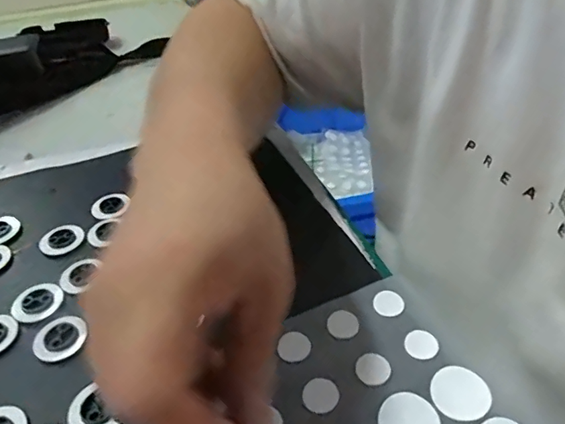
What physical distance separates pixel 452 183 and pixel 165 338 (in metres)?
0.187

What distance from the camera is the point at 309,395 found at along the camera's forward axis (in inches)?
9.55

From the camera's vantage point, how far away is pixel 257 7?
13.11 inches

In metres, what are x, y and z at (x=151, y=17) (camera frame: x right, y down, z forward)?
(-0.215, -0.320, 0.760)

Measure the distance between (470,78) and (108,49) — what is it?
528mm

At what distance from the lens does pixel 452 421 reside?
22.8cm

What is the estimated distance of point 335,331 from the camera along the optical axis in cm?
26.9

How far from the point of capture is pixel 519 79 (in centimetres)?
21.4

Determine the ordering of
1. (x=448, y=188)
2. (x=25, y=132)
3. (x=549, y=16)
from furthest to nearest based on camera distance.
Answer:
(x=25, y=132) → (x=448, y=188) → (x=549, y=16)

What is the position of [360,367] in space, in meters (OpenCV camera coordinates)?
(0.041, 0.081, 0.251)

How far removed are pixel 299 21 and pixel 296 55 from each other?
0.080ft

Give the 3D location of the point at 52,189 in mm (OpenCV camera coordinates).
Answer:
(-190, -19, 396)

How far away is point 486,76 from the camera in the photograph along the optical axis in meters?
0.228

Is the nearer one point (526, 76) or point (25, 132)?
point (526, 76)

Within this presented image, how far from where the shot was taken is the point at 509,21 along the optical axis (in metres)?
0.211

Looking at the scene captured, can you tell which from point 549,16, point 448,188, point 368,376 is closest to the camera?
point 549,16

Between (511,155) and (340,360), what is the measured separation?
139 mm

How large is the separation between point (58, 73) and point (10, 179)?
0.667 feet

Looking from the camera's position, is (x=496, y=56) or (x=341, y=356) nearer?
(x=496, y=56)

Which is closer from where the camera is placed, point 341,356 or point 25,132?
point 341,356

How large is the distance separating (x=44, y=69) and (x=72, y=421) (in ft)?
1.401

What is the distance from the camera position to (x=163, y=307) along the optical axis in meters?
0.155

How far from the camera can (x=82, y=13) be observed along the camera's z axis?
774 mm
